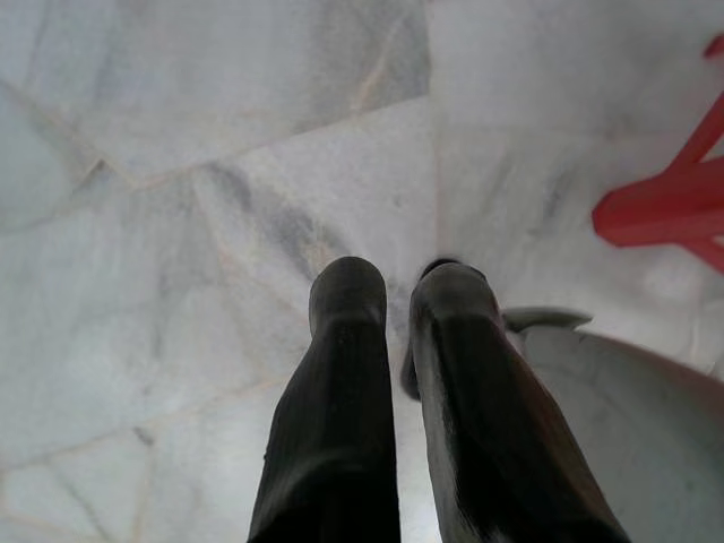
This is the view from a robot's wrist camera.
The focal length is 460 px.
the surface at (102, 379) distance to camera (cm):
65
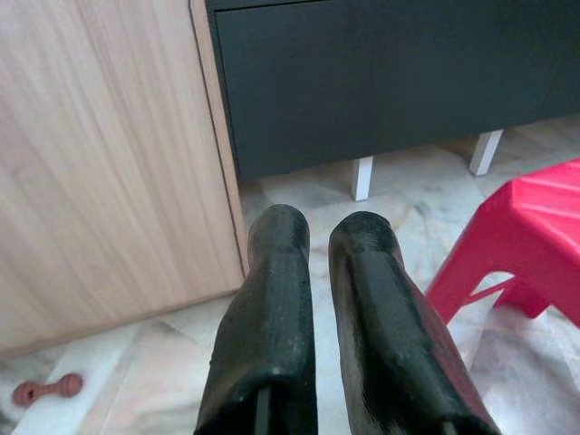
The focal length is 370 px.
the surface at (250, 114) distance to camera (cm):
69
